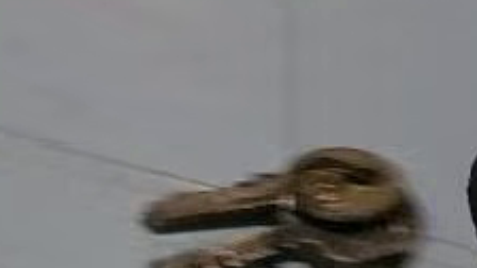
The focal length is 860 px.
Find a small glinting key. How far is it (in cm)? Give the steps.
Pixel: (339, 211)
Opposite edges: (145, 221), (416, 221)
Apparent size = 416 - 145 = 271 px
Physical size: about 4.8 cm
Distance from the camera = focal length * physical size / apparent size = 860 * 4.8 / 271 = 15.2 cm
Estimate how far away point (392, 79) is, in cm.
18.2
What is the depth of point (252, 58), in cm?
18.6
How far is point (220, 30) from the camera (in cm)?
19.2
